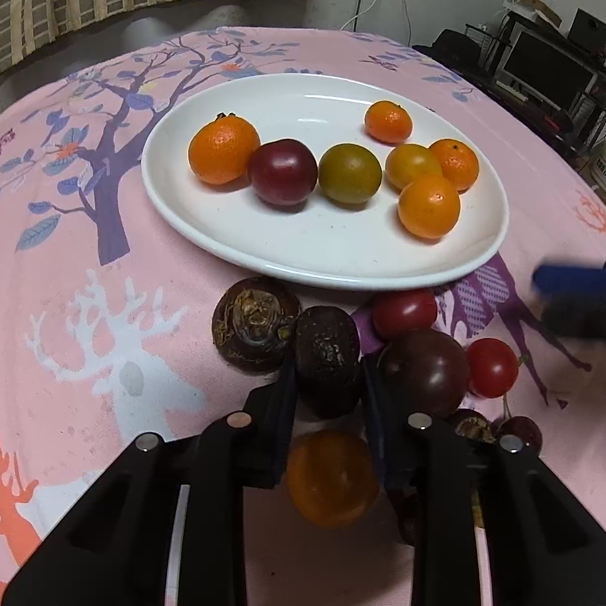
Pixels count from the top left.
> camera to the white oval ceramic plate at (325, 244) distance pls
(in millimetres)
165 mm
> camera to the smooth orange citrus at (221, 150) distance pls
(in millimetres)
149 mm
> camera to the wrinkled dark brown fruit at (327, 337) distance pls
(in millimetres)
108 mm
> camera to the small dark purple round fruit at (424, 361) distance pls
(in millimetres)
112 mm
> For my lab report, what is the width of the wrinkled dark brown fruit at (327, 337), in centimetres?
2.3 cm
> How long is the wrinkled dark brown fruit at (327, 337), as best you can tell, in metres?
0.043 m
